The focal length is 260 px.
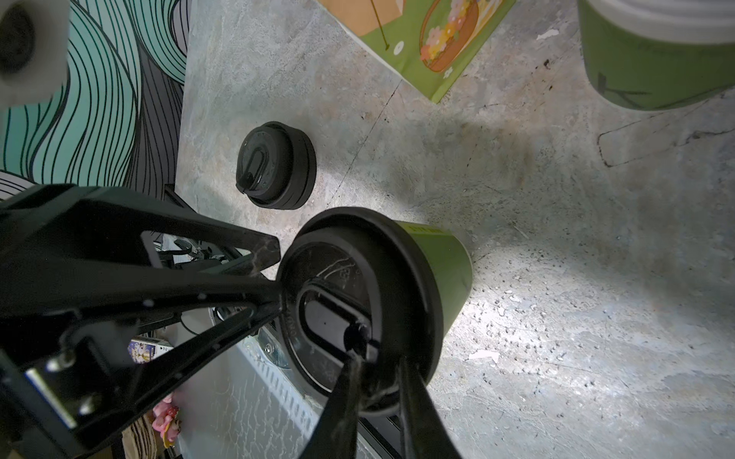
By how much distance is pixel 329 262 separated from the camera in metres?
0.11

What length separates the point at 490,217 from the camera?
0.619 feet

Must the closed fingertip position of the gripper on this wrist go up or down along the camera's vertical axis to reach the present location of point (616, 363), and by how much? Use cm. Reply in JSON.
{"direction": "down", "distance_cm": 2.5}

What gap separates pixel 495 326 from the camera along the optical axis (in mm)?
189

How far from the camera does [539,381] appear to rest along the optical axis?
174 mm

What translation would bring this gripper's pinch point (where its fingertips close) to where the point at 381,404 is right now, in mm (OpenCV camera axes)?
(2, 13, 4)

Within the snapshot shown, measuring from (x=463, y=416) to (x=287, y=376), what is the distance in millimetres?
221

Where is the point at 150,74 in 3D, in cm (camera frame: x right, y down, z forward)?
(-40.1, -25.4, 46.0)

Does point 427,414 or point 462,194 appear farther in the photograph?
point 462,194

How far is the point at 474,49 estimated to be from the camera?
0.18 meters

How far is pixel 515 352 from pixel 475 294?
44mm

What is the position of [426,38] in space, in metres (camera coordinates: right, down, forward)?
(0.031, -0.105, 0.154)

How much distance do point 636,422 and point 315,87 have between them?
1.178 ft

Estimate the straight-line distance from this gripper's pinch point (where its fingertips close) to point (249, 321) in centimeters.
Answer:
5.8

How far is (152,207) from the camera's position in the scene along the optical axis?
0.398 ft

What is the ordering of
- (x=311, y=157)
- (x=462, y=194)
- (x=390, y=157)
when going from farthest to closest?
1. (x=311, y=157)
2. (x=390, y=157)
3. (x=462, y=194)

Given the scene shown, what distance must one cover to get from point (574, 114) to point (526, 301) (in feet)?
0.38

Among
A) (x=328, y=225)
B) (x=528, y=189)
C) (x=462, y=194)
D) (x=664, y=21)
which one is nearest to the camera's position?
(x=664, y=21)

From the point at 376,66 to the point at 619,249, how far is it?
0.745 feet

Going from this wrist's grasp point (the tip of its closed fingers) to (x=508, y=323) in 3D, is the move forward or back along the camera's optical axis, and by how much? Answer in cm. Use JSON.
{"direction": "forward", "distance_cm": 8.9}

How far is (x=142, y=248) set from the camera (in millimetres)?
124

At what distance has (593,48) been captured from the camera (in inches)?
3.94

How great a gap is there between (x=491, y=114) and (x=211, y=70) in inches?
17.59

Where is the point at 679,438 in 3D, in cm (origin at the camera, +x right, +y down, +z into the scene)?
(16.4, 10.7, 13.8)

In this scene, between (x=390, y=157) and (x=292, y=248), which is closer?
(x=292, y=248)

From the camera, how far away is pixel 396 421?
9.32 inches

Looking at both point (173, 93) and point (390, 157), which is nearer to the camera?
point (390, 157)
